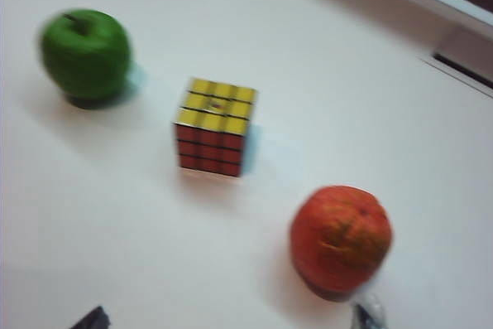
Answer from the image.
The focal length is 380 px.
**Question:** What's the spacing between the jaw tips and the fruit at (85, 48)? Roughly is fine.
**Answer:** roughly 13 in

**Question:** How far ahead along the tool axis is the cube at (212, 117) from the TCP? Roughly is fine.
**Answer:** roughly 9 in

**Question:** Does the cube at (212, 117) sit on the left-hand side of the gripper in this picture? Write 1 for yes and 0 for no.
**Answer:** 1

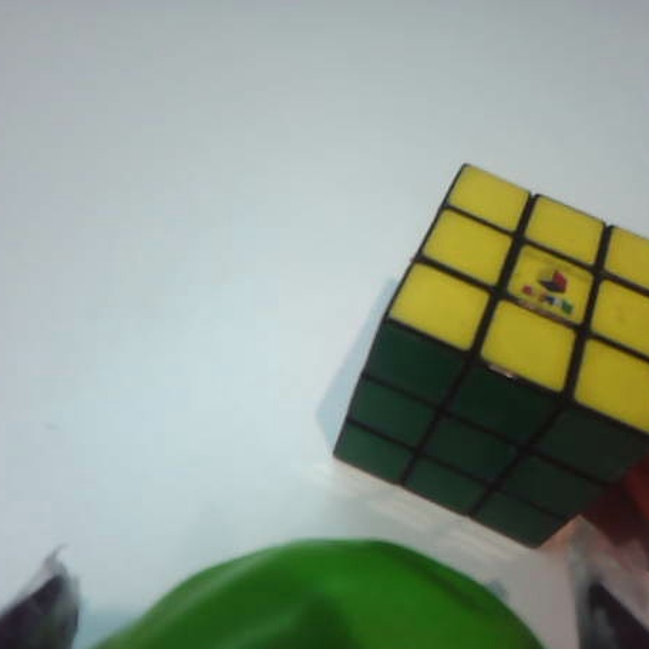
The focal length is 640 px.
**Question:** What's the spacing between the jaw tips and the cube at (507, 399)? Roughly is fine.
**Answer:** roughly 2 in

